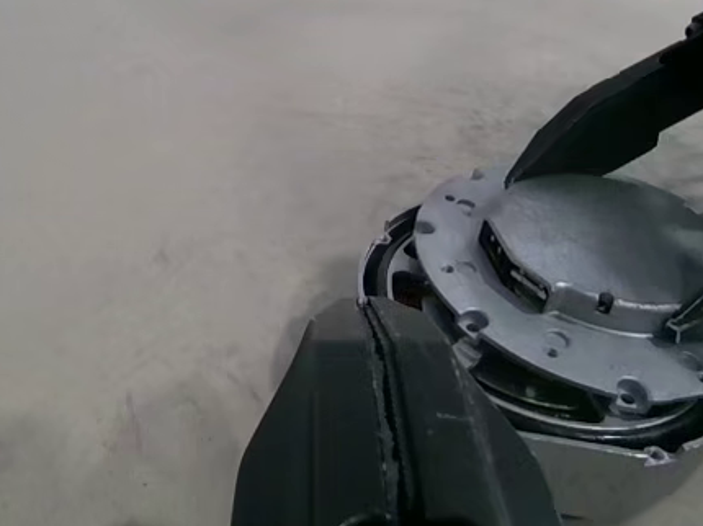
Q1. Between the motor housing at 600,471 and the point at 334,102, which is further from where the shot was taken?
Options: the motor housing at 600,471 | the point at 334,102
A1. the point at 334,102

